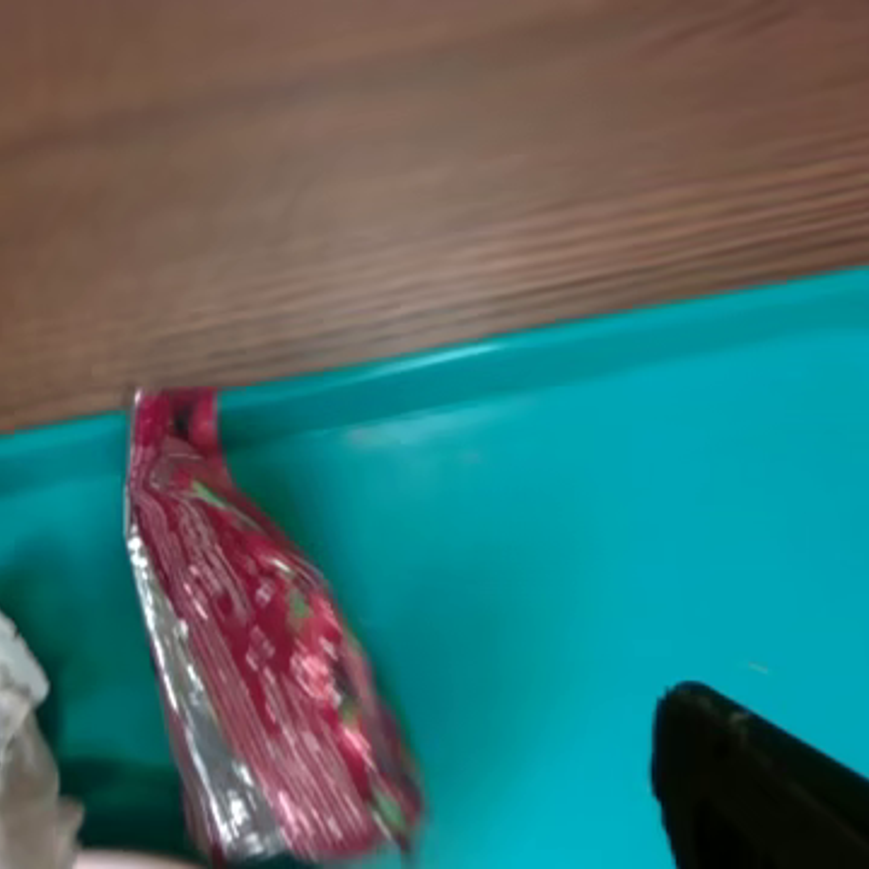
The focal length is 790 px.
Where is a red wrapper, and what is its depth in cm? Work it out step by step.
Position in the image: (288, 749)
Edges: (153, 647), (336, 605)
Size in pixels = √((336 − 153)² + (647 − 605)²) = 188 px
True size ≈ 4.7 cm
Depth = focal length × true size ÷ size in pixels = 790 × 4.7 ÷ 188 = 19.8 cm
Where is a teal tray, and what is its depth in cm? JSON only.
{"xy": [739, 491], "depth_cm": 23.1}
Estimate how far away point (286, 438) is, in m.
0.229
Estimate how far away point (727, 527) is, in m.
0.231
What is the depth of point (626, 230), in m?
0.235
